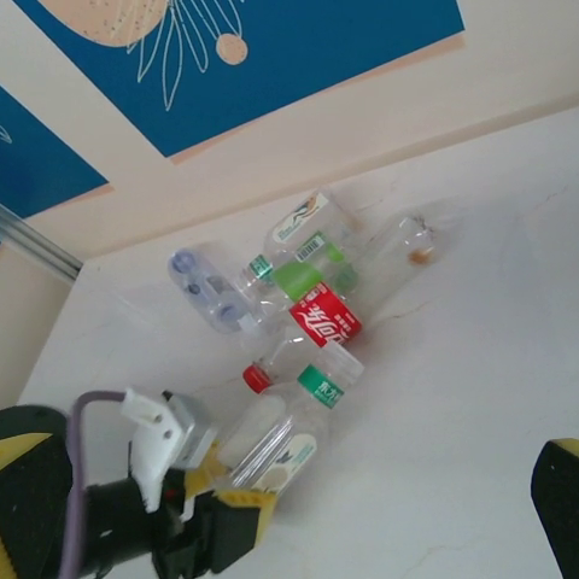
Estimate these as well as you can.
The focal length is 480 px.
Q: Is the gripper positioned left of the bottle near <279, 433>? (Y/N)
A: N
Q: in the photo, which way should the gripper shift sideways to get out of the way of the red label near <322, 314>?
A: left
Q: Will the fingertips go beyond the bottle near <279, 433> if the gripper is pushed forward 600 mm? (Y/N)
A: Y
